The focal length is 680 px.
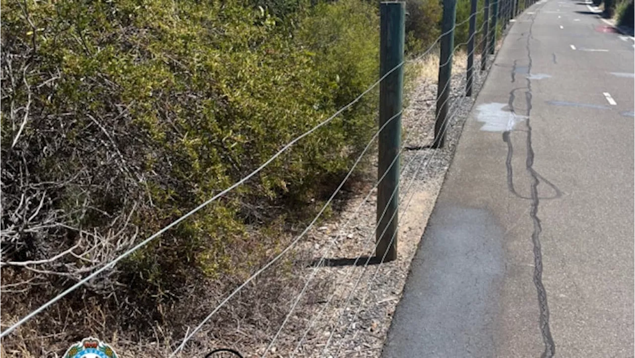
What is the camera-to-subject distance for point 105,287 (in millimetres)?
4148

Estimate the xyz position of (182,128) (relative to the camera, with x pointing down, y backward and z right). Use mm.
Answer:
(-316, -4234, -845)

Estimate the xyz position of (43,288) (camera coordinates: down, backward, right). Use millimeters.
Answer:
(668, -4148, -1678)

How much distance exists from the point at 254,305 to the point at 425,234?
6.96ft

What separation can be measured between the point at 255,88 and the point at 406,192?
294 centimetres

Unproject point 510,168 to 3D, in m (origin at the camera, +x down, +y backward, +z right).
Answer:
(-0.13, -7.96, 2.27)

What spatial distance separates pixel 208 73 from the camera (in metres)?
4.36

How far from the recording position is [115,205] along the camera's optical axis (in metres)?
4.24

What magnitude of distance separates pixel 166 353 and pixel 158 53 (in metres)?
1.85

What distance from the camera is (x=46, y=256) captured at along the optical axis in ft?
13.5

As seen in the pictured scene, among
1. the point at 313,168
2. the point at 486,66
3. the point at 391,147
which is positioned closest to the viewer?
the point at 391,147

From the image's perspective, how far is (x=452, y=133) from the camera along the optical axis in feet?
31.4

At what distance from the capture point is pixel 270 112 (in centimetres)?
466

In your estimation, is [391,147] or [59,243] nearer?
[59,243]

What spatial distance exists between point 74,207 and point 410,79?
604 centimetres

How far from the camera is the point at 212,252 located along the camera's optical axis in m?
4.27

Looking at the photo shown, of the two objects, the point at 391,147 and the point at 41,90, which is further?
the point at 391,147

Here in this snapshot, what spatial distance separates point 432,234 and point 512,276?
3.30ft

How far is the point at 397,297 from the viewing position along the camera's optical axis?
489 cm

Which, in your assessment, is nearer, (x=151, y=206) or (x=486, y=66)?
(x=151, y=206)

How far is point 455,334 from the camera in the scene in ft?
14.4

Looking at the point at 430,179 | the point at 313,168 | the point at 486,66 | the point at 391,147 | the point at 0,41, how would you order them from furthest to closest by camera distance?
the point at 486,66
the point at 430,179
the point at 313,168
the point at 391,147
the point at 0,41

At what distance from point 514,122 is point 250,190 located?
21.8 ft
